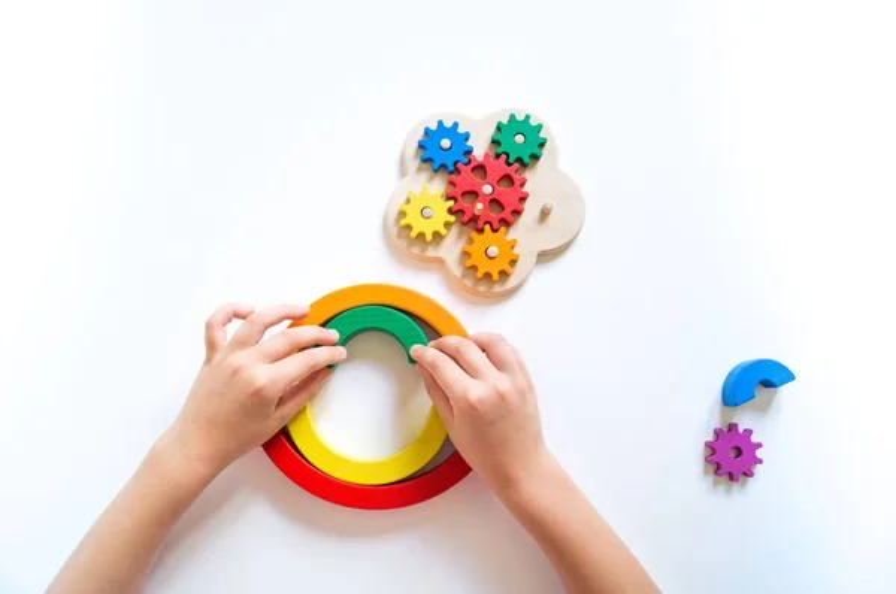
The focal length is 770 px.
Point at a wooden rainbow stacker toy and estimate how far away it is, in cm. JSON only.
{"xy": [387, 470], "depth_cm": 52.8}
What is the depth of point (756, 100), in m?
0.586
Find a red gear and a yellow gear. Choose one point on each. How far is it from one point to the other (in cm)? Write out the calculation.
Red gear: at (487, 191), depth ≈ 54.0 cm
Yellow gear: at (426, 214), depth ≈ 53.9 cm
Offset across the image ≈ 4.6 cm
Depth offset = 54.0 - 53.9 = 0.1 cm
Total distance = √(offset across the image² + depth offset²) = √(4.6² + 0.1²) = 4.6 cm
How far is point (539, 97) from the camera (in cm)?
57.0
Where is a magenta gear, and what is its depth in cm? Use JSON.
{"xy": [733, 452], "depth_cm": 56.4}
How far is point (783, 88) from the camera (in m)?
0.589
